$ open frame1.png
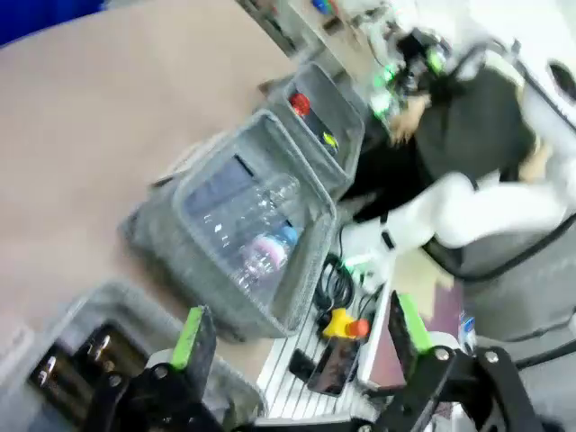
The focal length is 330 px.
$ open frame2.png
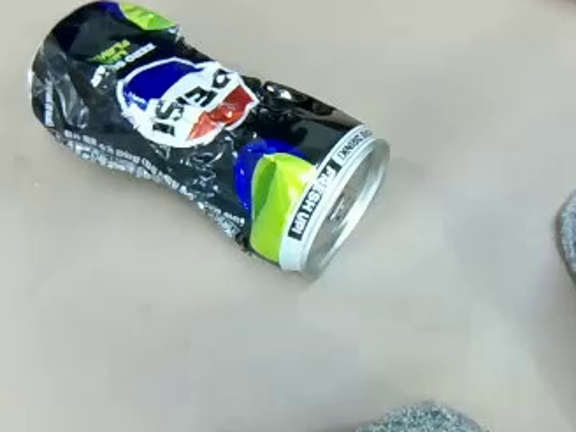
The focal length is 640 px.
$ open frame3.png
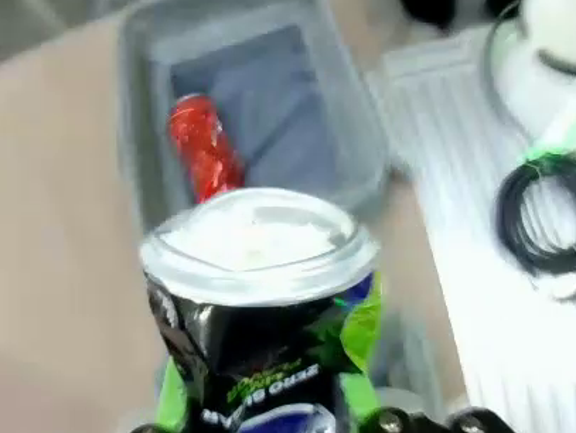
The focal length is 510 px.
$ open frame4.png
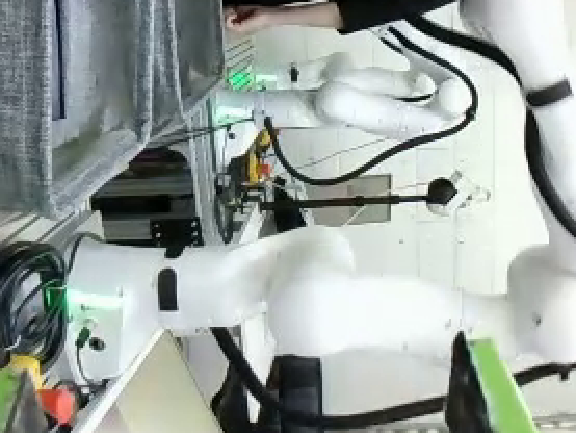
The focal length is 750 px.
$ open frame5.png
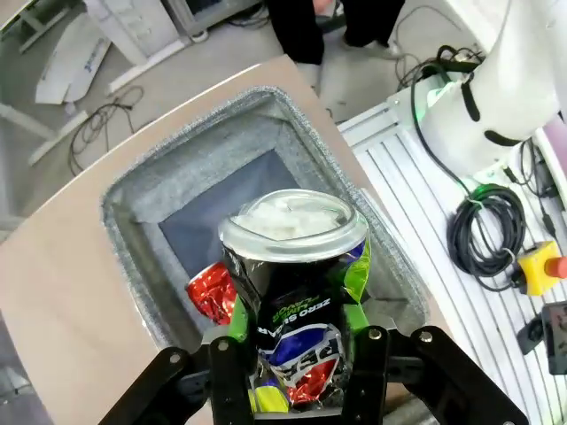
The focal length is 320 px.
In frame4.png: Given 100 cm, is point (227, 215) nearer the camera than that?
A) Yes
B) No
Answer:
B
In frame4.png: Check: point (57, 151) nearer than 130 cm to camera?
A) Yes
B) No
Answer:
A
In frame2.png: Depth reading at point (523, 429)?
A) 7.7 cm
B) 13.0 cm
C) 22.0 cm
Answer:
C
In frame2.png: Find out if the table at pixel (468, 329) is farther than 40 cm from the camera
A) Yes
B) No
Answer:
B
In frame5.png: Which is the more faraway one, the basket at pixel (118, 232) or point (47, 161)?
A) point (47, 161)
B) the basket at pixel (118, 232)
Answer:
A
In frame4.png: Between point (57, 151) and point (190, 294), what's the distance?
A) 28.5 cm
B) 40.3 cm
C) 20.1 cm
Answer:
B
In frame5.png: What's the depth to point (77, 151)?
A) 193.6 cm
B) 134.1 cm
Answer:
B
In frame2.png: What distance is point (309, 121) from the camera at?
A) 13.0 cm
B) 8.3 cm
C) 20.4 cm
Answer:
C
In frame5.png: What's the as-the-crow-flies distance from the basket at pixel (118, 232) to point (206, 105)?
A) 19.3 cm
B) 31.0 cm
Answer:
A
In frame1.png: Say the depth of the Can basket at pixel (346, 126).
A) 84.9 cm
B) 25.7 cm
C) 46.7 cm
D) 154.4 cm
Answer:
A
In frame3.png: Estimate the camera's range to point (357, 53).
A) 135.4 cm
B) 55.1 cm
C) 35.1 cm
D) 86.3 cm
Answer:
B
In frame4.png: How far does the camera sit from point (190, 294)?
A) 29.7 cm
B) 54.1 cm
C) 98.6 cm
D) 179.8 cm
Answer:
C
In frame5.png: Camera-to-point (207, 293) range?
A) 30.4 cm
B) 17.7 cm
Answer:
A
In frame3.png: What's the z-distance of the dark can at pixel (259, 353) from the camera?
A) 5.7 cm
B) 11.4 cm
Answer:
B
